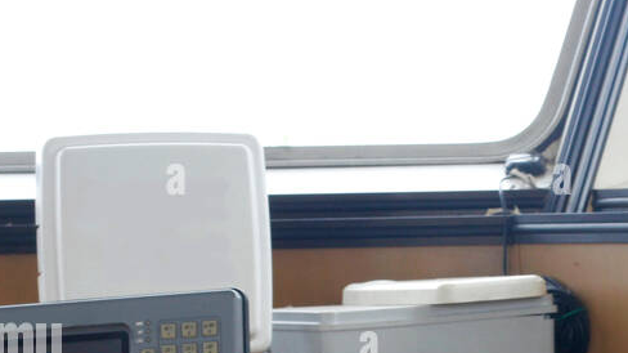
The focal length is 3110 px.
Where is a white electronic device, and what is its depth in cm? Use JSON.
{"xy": [156, 218], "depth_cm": 288.2}
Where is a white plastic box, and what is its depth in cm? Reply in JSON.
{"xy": [413, 343], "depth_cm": 306.7}
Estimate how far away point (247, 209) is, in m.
2.912
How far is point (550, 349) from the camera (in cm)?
321.2
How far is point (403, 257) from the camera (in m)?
3.366
